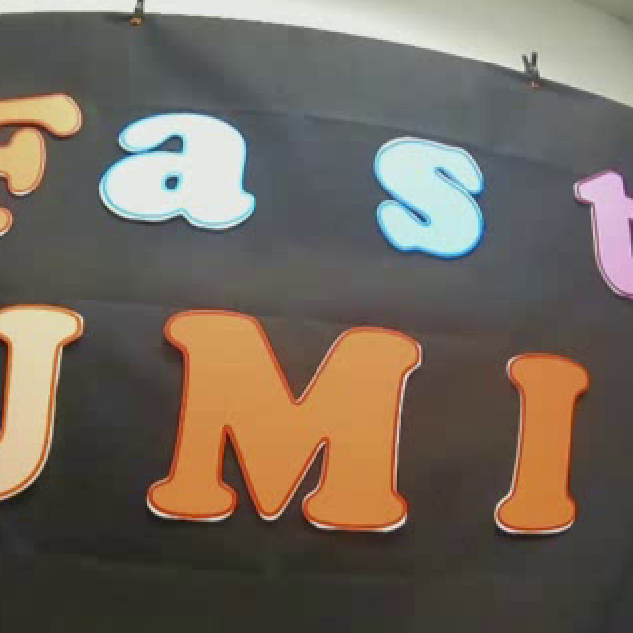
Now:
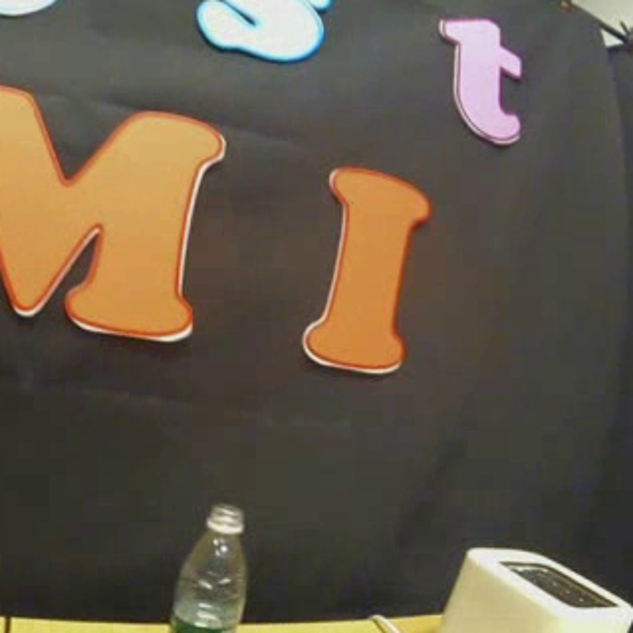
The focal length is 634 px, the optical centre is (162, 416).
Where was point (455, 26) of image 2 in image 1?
[587, 186]
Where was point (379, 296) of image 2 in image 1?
[554, 465]
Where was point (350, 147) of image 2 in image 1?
[517, 330]
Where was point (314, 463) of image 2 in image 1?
[511, 611]
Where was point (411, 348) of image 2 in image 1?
[582, 505]
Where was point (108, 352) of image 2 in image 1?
[338, 543]
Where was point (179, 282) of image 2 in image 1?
[394, 480]
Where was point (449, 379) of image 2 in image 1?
[613, 524]
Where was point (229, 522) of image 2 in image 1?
out of view
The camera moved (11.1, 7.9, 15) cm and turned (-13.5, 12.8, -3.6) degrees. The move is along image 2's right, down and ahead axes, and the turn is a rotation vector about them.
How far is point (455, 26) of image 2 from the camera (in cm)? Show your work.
In image 1: (587, 186)
Lens distortion: too large to triangulate
Depth ≈ 74.0 cm
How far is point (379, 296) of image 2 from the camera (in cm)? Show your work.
In image 1: (554, 465)
Lens distortion: too large to triangulate
Depth ≈ 80.8 cm
